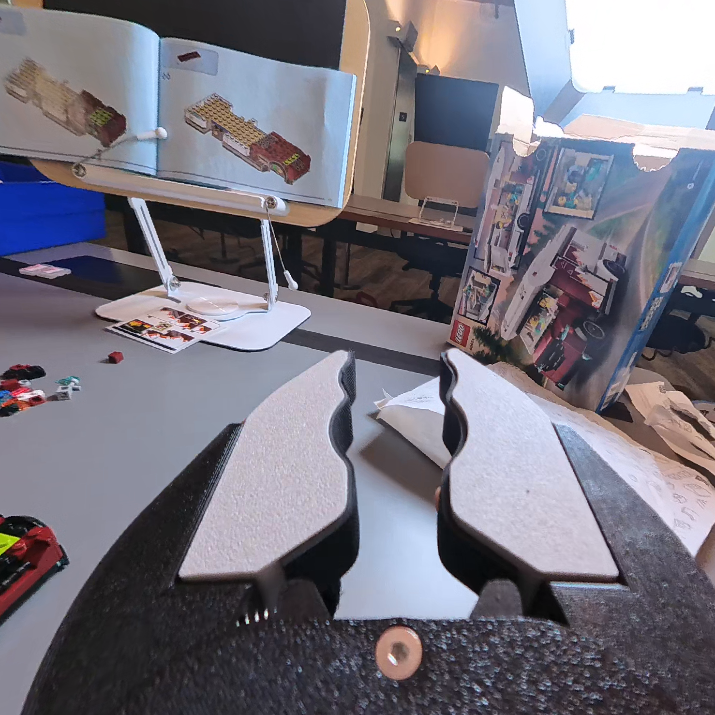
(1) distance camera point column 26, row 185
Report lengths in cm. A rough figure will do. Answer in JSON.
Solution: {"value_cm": 66}
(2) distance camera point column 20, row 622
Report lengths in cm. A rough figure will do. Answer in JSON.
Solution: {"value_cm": 19}
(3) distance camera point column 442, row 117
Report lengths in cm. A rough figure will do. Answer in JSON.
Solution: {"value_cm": 150}
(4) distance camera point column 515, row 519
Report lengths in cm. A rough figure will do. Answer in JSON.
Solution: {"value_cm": 7}
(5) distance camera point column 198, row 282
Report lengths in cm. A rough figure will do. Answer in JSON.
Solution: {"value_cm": 67}
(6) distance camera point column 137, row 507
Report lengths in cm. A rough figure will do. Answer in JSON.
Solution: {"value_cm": 26}
